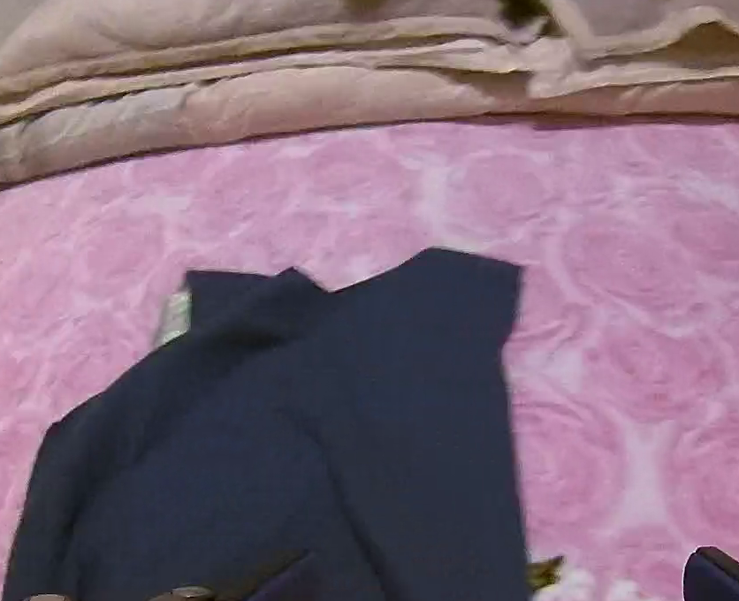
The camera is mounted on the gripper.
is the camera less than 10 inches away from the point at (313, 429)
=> No.
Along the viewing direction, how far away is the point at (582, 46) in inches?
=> 27.4 inches.
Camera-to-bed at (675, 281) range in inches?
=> 22.2 inches.
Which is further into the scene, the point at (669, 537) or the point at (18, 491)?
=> The point at (18, 491).
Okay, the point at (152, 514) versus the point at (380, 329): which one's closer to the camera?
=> The point at (152, 514).
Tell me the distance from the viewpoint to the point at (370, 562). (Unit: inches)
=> 16.9 inches.
